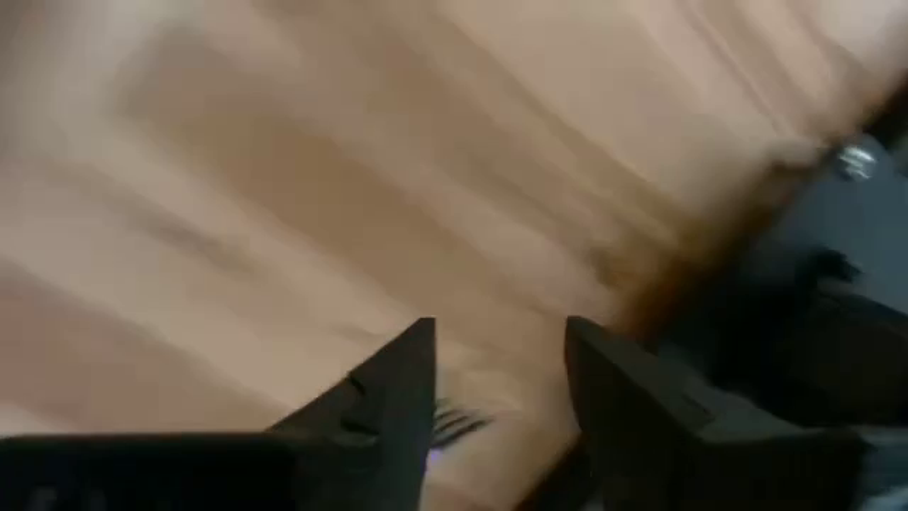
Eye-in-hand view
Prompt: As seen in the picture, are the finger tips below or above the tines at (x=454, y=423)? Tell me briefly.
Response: The finger tips appear above the tines at (x=454, y=423) in the picture.

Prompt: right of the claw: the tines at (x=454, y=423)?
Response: Nope.

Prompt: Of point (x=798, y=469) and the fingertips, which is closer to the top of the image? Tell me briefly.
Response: The fingertips are closer to the top edge than point (x=798, y=469).

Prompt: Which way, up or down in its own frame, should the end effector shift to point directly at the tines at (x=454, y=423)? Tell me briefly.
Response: Go down.

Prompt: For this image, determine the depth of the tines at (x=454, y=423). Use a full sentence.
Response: From the viewpoint of this photo, the tines at (x=454, y=423) are 7.1in away.

